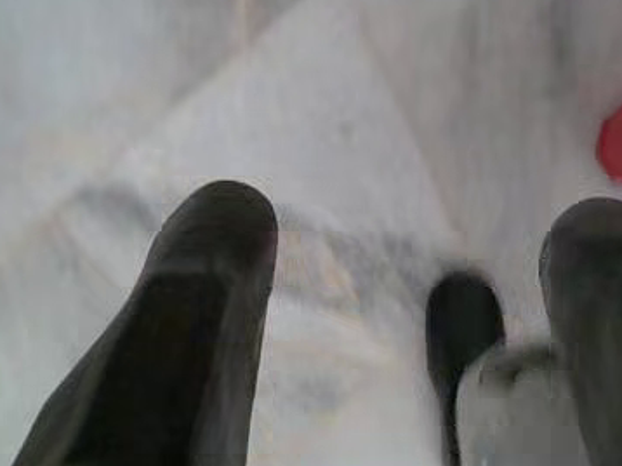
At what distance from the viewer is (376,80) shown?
0.68 metres

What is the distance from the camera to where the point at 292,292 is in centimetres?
67.3

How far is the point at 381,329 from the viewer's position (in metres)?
0.66

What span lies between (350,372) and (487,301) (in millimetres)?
143

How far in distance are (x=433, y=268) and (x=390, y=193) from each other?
3.21 inches

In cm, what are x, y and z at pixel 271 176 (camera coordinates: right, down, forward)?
(-3.7, -5.5, 68.5)

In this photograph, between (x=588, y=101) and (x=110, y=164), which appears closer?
(x=588, y=101)

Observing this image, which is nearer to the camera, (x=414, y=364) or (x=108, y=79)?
(x=414, y=364)

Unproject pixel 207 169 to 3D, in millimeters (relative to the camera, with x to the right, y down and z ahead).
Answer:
(-100, -62, 695)

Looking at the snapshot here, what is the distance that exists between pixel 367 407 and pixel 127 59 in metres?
0.41

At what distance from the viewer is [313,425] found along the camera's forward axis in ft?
2.17

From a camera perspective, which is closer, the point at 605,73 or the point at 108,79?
the point at 605,73

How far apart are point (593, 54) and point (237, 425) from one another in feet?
2.17

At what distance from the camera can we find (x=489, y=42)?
26.12 inches

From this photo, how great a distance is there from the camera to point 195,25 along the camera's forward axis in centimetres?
70.7

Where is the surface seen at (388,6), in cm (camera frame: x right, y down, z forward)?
(7.6, -22.3, 68.0)

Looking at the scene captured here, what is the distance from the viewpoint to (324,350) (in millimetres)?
665

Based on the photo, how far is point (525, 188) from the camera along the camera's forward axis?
2.134ft

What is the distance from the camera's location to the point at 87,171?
71.4 centimetres

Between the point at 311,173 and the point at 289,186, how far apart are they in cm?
2.6
